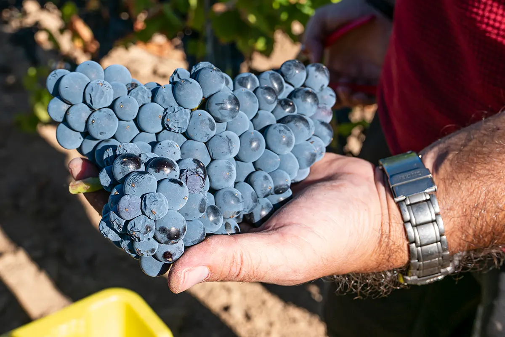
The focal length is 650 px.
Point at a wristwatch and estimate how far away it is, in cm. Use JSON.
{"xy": [419, 217], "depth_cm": 36.5}
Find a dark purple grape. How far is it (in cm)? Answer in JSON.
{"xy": [223, 106], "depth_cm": 34.9}
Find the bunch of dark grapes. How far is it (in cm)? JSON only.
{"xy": [192, 149], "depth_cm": 34.8}
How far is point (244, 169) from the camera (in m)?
0.366
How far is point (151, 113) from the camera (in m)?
0.350
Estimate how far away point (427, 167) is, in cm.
37.6
